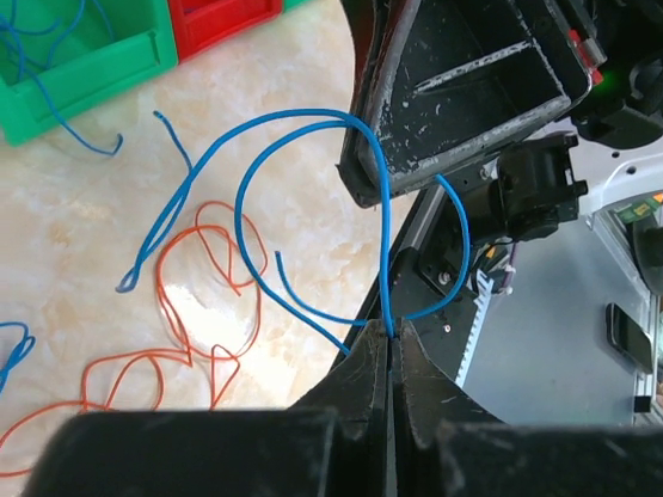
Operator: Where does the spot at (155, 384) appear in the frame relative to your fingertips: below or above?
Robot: below
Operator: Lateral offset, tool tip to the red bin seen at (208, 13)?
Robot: left: 13.2 cm
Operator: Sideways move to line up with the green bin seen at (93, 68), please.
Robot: left: 17.7 cm
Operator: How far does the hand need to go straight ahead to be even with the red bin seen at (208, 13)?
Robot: 27.0 cm
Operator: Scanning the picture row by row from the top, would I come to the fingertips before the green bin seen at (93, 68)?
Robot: no
